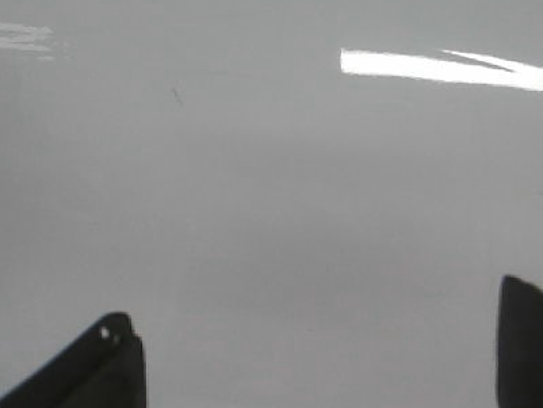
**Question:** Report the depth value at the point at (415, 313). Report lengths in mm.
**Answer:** 402 mm

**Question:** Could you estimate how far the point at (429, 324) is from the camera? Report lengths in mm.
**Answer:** 402 mm

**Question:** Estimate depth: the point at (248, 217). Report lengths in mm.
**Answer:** 410 mm

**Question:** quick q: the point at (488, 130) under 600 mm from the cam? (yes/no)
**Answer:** Yes

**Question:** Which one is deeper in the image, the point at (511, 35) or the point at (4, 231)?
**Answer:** The point at (4, 231)

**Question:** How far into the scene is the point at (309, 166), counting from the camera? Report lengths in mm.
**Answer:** 400 mm

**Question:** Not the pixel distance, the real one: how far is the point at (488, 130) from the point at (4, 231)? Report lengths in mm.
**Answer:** 306 mm

